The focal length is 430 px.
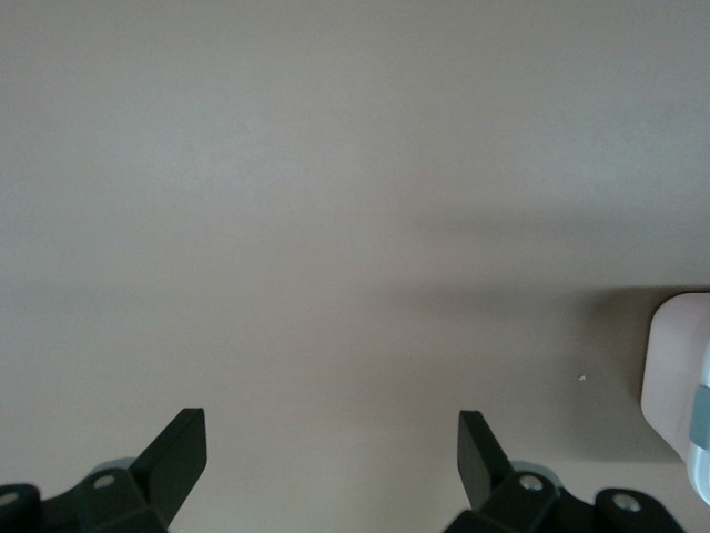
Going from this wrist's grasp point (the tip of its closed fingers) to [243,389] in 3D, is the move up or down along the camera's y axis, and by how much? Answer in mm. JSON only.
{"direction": "down", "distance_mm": 106}

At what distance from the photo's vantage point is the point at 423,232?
0.562m

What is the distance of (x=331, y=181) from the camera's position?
55.4 cm

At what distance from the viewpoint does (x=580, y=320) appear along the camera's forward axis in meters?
0.577

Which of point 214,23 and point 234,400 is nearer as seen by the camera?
point 214,23

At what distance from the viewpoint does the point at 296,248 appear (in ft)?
1.875

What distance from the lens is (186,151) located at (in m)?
0.552

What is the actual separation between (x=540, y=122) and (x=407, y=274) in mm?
252

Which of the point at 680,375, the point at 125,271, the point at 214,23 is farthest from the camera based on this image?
the point at 125,271

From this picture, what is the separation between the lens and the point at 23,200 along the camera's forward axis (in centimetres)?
57.1

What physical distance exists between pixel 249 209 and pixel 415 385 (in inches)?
13.03

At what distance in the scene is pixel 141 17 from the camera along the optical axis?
52.5 centimetres

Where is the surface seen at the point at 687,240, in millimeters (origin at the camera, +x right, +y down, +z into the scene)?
(426, -40, 552)

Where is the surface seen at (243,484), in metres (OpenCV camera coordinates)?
(-0.172, 0.319, 0.640)

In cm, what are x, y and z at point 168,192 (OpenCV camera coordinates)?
(-25.0, -10.3, 56.3)

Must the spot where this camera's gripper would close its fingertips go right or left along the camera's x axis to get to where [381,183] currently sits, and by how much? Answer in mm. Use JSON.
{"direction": "right", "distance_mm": 39}

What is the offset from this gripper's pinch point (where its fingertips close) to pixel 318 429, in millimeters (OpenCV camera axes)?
(-47, 165, 455)

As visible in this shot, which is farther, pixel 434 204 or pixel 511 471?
pixel 434 204

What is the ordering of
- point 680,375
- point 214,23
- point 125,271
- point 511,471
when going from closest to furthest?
1. point 511,471
2. point 680,375
3. point 214,23
4. point 125,271

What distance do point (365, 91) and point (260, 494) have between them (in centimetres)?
59.0

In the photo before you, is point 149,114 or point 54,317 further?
point 54,317

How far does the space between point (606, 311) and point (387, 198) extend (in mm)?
330

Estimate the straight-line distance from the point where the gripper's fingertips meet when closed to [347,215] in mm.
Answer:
419

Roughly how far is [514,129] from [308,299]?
13.47 inches

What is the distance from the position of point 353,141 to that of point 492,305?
0.283m

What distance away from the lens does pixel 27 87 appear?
544 millimetres

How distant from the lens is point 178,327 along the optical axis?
597 millimetres
